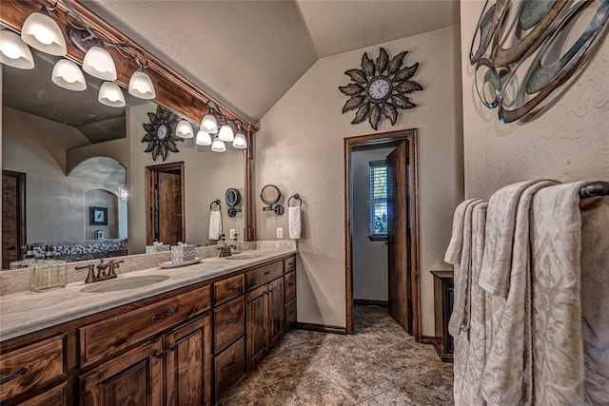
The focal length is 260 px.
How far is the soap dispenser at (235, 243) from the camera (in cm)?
270.9
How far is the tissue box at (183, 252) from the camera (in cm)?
202.1
